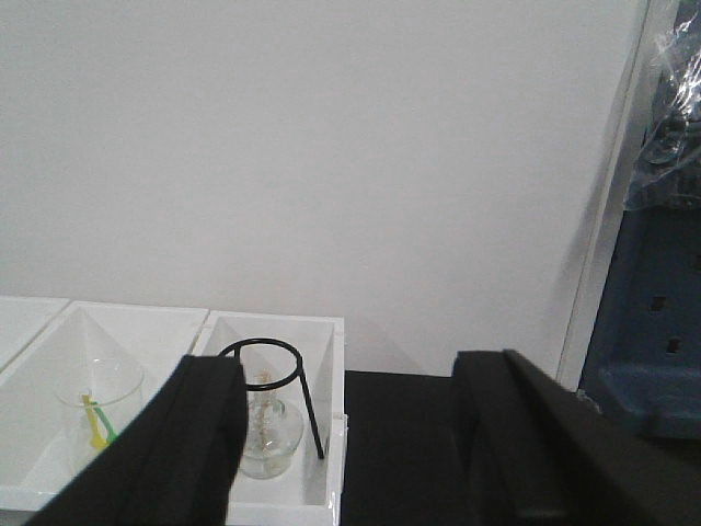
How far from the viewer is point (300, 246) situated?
2.184 feet

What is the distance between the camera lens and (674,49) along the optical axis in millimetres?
542

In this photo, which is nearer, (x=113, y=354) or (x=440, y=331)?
(x=113, y=354)

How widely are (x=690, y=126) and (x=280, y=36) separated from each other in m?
0.421

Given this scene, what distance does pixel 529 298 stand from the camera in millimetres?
687

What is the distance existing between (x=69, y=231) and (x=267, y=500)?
15.57 inches

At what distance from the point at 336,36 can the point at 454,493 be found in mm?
486

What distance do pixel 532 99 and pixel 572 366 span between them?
0.347m

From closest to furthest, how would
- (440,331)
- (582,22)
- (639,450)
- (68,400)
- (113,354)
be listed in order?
(639,450) < (68,400) < (582,22) < (113,354) < (440,331)

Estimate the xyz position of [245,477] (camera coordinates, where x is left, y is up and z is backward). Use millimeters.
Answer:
(99, -225, -531)

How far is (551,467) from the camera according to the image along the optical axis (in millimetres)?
81

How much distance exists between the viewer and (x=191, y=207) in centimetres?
64.9

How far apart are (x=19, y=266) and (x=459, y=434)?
0.717 metres

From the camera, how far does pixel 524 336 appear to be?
70.7 cm

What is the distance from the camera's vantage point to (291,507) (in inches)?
16.91

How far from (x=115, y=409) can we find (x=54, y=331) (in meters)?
0.131

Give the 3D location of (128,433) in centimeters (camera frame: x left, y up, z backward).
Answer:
(3.5, -3.0, -8.7)

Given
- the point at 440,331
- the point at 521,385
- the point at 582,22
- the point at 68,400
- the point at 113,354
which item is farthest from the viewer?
the point at 440,331

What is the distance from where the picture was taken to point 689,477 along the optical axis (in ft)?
0.232

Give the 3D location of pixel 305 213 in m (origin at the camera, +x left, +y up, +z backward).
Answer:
(0.052, 0.040, -0.651)

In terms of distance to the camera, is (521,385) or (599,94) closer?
(521,385)

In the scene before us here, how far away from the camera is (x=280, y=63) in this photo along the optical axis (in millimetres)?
591

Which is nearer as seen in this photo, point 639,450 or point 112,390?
point 639,450
